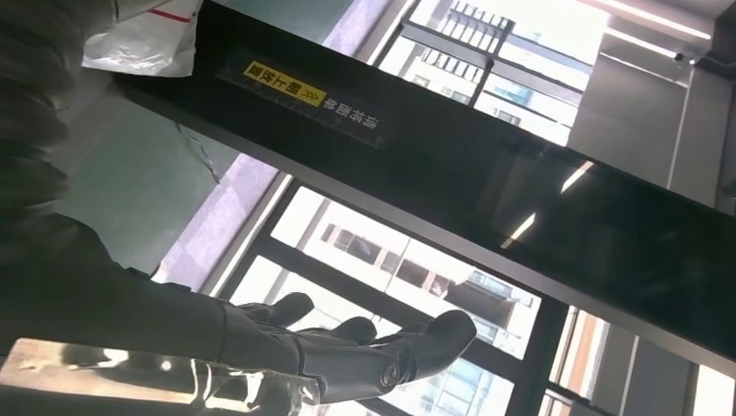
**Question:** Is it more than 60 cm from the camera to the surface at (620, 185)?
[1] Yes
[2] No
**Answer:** 2

